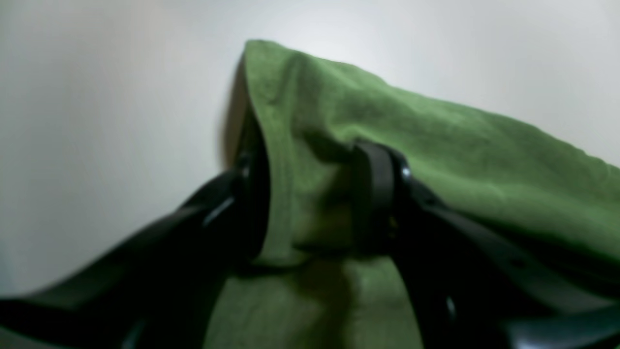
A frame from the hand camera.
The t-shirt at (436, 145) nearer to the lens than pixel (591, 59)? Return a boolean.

True

